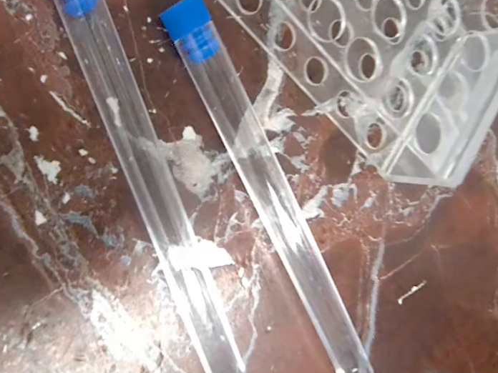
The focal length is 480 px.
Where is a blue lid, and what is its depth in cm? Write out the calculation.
Position in the image: (186, 18)
Endpoints: (178, 3), (209, 58)
Apparent size = √((209 - 178)² + (58 - 3)²) = 63 px
Real size ≈ 2.1 cm
Depth = focal length × real size / apparent size = 480 × 2.1 / 63 = 16.0 cm
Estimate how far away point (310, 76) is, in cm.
19.5
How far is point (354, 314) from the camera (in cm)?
20.3
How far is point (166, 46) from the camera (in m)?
0.175
